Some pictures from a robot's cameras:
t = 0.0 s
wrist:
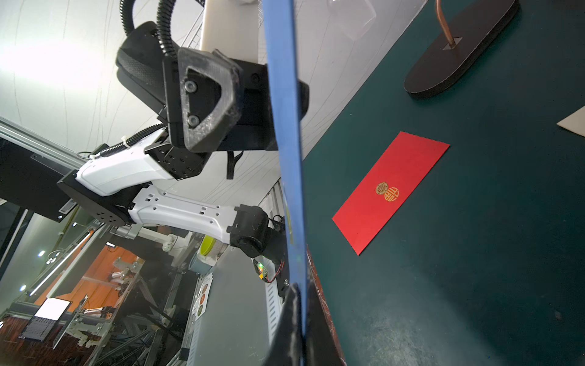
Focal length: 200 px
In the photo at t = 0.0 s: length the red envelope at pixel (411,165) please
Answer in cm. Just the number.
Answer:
18
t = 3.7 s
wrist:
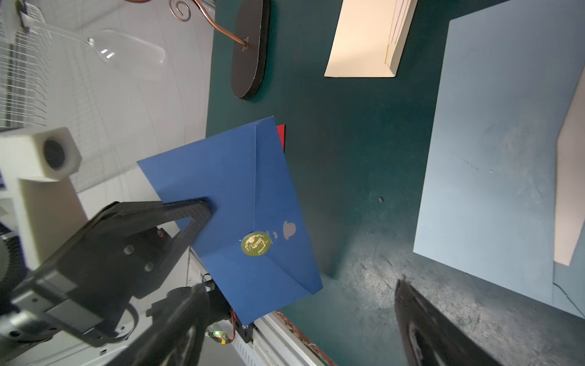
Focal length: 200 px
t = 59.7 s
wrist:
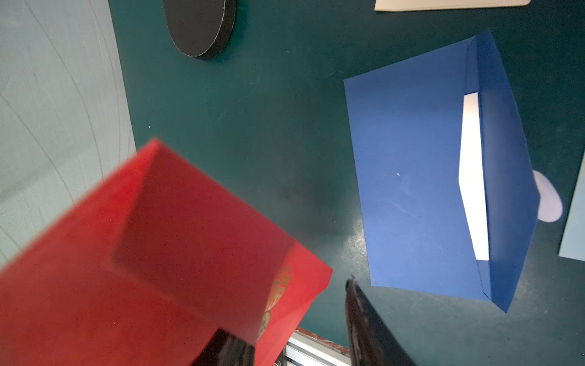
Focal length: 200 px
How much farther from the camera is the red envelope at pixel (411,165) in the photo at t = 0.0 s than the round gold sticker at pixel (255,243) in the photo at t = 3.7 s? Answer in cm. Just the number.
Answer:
6
